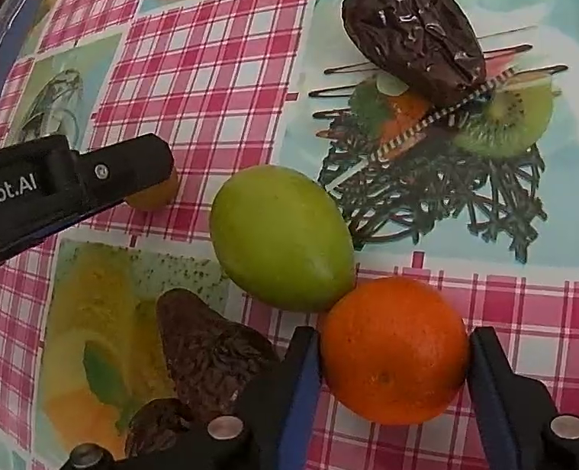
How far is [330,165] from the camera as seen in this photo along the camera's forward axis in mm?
161

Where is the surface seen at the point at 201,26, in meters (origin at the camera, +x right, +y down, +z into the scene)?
(-0.048, -0.102, 0.215)

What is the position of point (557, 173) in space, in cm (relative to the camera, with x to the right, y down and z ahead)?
(8.0, -1.9, 12.4)

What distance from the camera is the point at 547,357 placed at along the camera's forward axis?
0.370 feet

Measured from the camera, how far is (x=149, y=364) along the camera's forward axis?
0.581ft

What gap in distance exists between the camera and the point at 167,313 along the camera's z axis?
15.3 centimetres

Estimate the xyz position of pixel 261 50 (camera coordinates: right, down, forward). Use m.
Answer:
(-0.015, -0.078, 0.191)

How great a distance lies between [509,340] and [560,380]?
0.062 ft

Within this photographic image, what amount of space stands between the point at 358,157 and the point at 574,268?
0.08m

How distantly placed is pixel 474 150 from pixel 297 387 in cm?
9.3

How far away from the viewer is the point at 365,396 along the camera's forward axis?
10.6 centimetres

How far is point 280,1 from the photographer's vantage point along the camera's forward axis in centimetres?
19.3

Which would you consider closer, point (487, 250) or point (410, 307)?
point (410, 307)

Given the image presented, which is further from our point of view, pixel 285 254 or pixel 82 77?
pixel 82 77

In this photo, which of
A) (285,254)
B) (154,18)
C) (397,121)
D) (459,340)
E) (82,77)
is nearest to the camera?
(459,340)

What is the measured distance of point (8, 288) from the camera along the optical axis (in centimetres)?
24.1

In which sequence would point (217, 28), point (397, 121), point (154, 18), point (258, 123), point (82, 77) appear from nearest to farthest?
point (397, 121) < point (258, 123) < point (217, 28) < point (154, 18) < point (82, 77)

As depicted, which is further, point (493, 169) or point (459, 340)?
point (493, 169)

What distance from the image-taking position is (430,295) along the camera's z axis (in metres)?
0.11

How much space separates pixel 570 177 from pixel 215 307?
5.02 inches

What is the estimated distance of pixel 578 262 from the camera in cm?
11.4

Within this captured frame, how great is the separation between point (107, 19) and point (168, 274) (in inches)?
7.31

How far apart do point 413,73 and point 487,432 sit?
0.10 metres
